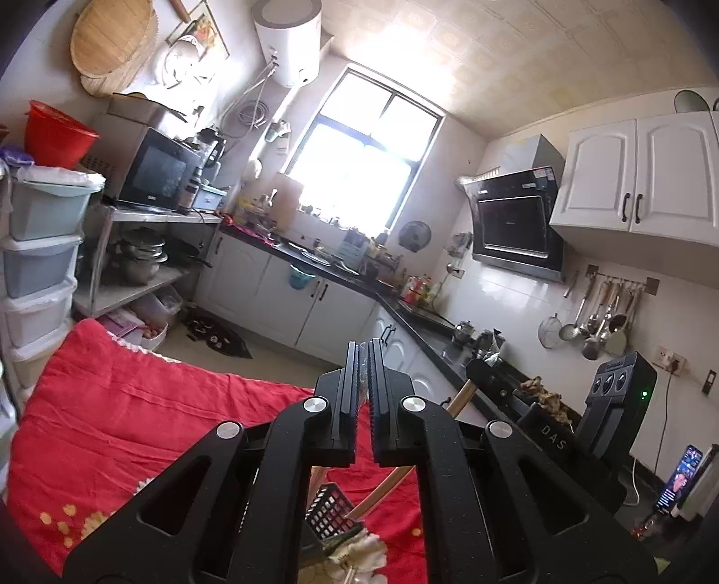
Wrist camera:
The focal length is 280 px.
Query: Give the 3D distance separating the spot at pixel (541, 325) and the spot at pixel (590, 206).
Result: Approximately 0.63 m.
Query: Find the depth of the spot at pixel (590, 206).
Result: Approximately 0.80 m.
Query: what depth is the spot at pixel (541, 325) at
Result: Approximately 1.16 m.
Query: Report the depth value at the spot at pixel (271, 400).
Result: Approximately 0.56 m.
